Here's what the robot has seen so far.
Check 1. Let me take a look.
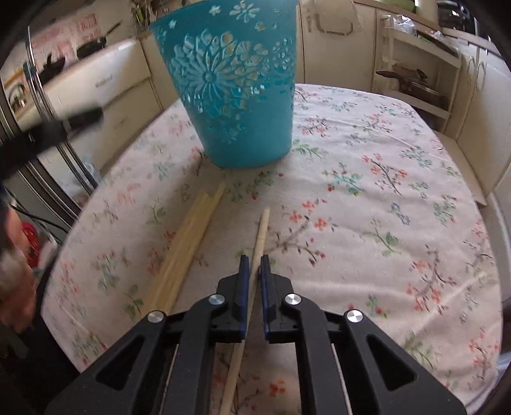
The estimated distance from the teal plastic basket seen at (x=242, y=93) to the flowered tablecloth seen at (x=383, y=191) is 5.8 in.
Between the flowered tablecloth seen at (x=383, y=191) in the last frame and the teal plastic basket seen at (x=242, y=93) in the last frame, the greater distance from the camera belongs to the flowered tablecloth.
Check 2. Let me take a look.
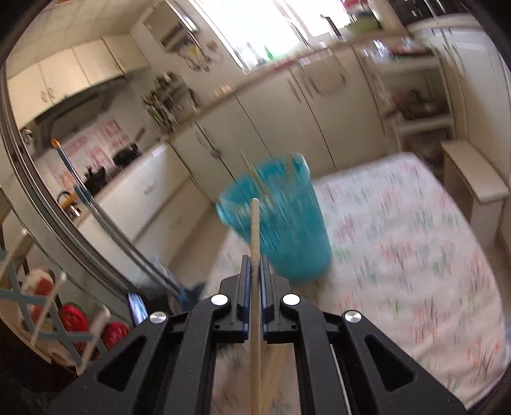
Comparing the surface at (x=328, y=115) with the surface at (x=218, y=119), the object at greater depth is the surface at (x=218, y=119).
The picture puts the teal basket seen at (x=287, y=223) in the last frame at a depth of 8.4 in.
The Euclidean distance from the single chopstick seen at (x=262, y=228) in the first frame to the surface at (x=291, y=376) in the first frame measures 4.1 in.
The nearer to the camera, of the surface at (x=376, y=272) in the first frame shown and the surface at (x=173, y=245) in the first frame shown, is the surface at (x=376, y=272) in the first frame shown.
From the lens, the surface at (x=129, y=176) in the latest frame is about 42.8 in away.
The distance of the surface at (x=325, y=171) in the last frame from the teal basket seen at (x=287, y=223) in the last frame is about 43.4 in.
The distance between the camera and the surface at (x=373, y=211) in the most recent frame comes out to 12.2 in.
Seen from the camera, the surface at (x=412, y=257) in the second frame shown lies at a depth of 8.1 in.
